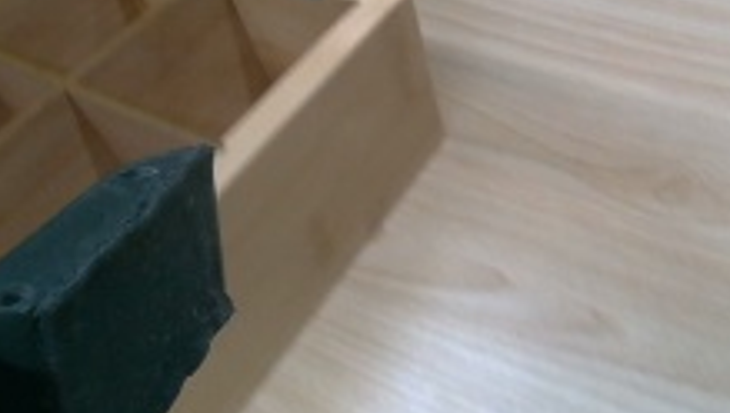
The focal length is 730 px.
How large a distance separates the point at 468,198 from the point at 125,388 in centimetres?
20.2

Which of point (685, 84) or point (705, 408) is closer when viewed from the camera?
point (705, 408)

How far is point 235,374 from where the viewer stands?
0.760 ft

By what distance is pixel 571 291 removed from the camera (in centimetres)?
23.4

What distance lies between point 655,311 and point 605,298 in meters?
0.02

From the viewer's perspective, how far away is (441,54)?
319 mm

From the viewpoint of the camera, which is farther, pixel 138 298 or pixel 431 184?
pixel 431 184

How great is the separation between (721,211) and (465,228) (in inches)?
3.52

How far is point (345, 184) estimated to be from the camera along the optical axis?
24.3cm

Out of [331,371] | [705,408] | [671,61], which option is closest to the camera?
[705,408]

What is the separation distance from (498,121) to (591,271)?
78mm

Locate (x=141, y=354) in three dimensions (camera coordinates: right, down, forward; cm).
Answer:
(-2.2, 1.4, 7.8)

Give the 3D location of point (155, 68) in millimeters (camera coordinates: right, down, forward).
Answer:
(-72, -49, 264)

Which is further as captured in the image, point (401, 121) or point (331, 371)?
point (401, 121)

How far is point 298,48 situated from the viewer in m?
0.27

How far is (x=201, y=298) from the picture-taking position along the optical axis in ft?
0.29

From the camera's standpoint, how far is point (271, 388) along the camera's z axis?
0.794 ft

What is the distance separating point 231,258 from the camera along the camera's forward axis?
0.690 ft

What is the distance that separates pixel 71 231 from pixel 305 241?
0.16m

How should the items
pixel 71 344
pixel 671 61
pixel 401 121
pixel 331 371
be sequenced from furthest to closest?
pixel 671 61 → pixel 401 121 → pixel 331 371 → pixel 71 344

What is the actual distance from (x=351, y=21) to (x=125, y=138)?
79 millimetres

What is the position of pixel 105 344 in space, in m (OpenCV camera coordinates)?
(-0.023, 0.012, 0.072)

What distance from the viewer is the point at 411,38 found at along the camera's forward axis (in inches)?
9.73
